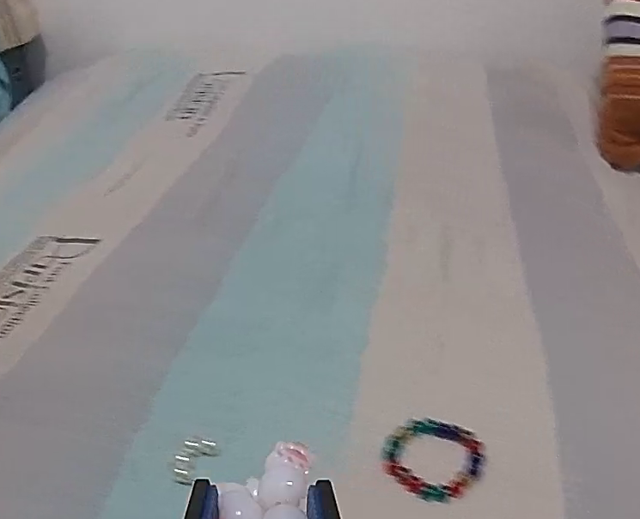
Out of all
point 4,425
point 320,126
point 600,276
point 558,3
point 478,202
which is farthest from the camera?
point 558,3

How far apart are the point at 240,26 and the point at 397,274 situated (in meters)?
0.86

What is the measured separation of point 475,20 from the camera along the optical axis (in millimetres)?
1024

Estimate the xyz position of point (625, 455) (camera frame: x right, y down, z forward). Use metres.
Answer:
(0.228, 0.129, 0.321)

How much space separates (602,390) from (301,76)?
83.2 centimetres

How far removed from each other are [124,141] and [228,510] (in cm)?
85.7

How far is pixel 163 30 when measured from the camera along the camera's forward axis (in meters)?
1.15

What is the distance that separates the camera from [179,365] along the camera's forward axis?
1.346 ft

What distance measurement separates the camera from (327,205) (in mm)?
633

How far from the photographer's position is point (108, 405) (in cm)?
37.4

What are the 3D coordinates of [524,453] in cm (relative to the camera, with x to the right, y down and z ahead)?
(14.5, 12.7, 33.0)

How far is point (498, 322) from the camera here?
1.479ft

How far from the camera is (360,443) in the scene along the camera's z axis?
34.2 centimetres

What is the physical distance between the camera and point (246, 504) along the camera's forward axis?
10.8cm

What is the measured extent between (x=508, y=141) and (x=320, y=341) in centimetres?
53.6

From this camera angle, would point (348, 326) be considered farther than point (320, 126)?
No

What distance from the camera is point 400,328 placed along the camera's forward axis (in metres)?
0.45

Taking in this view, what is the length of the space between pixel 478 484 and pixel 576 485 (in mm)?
72

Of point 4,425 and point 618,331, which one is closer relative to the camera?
point 4,425

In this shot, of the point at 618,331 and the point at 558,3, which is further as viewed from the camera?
the point at 558,3

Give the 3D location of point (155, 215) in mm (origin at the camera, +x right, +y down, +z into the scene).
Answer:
(-201, -59, 639)

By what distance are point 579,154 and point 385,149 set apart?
12.63 inches

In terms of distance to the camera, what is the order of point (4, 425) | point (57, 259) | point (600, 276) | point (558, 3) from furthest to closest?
point (558, 3)
point (57, 259)
point (600, 276)
point (4, 425)
